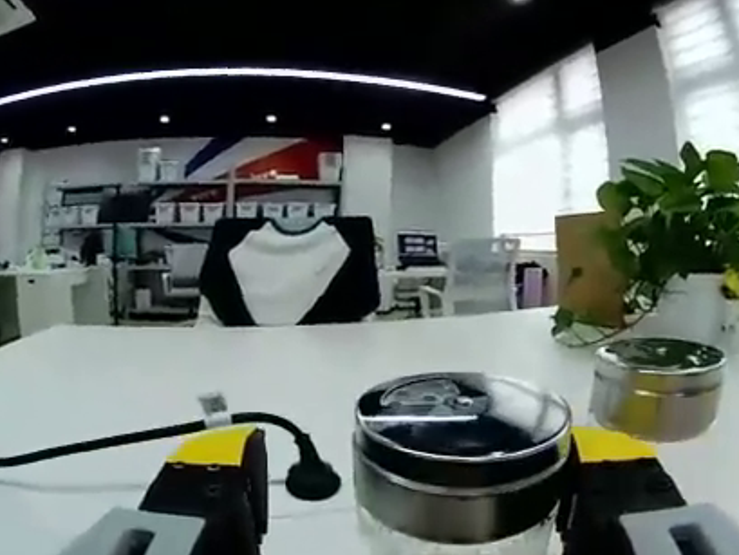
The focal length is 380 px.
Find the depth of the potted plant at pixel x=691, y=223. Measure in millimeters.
It's about 440 mm away.
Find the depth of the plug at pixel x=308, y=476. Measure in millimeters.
It's about 224 mm away.
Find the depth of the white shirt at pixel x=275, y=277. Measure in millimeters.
It's about 937 mm away.
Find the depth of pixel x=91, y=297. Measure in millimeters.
It's about 2922 mm away.
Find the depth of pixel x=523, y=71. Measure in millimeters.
It's about 3253 mm away.
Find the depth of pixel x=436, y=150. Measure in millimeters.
It's about 5407 mm away.
